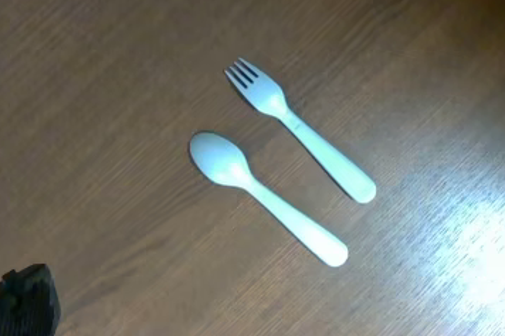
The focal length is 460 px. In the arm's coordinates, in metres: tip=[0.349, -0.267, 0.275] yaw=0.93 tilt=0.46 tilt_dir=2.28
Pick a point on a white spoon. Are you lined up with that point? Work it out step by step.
White spoon: pixel (220, 160)
Where the gripper would land: (242, 172)
Gap right in the picture: about -0.018 m
Gap up in the picture: about 0.009 m
Picture right, in the arm's axes = (cos(yaw), sin(yaw)) = (cos(0.93), sin(0.93)) = (0.598, 0.802)
Picture up, in the arm's axes = (-sin(yaw), cos(yaw)) = (-0.802, 0.598)
Move = gap right * picture right + gap up * picture up = -0.018 * (0.598, 0.802) + 0.009 * (-0.802, 0.598) = (-0.018, -0.009) m
Goal = tip + move = (0.349, -0.267) + (-0.018, -0.009) = (0.331, -0.276) m
Length of the move = sqrt((-0.018)^2 + (-0.009)^2) = 0.02012 m
Lined up (within 0.02 m)? 0.02012 >= 0.02, so no
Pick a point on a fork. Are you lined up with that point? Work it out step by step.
Fork: pixel (258, 88)
Where the gripper would land: (242, 172)
Gap right in the picture: about 0.012 m
Gap up in the picture: about 0.068 m
Picture right, in the arm's axes = (cos(yaw), sin(yaw)) = (cos(0.93), sin(0.93)) = (0.598, 0.802)
Picture up, in the arm's axes = (-sin(yaw), cos(yaw)) = (-0.802, 0.598)
Move = gap right * picture right + gap up * picture up = 0.012 * (0.598, 0.802) + 0.068 * (-0.802, 0.598) = (-0.047, 0.050) m
Goal = tip + move = (0.349, -0.267) + (-0.047, 0.050) = (0.302, -0.217) m
Length of the move = sqrt((-0.047)^2 + 0.050^2) = 0.069 m
Lined up (within 0.02 m)? 0.069 >= 0.02, so no
